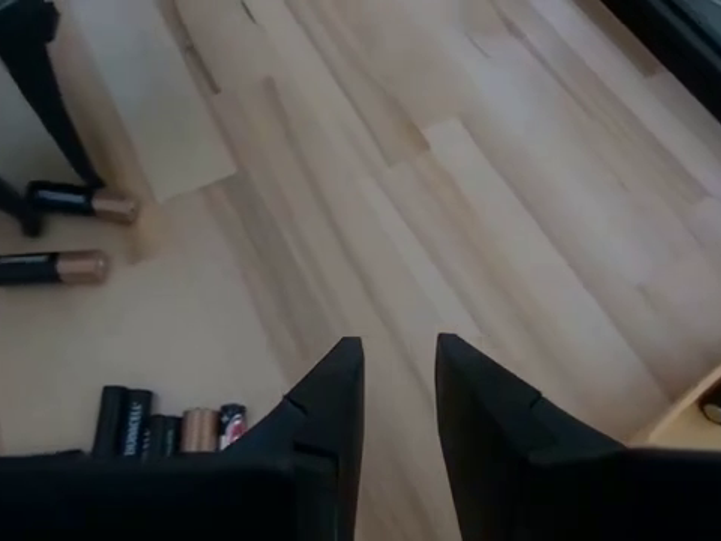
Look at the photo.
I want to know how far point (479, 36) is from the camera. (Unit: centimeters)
Estimated at 29cm.
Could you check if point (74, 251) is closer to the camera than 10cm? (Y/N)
N
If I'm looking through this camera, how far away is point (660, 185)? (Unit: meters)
Around 0.26m.
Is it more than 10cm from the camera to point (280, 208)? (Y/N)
Y
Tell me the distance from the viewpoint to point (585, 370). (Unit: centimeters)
22cm from the camera.
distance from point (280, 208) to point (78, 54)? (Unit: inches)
About 6in apart.
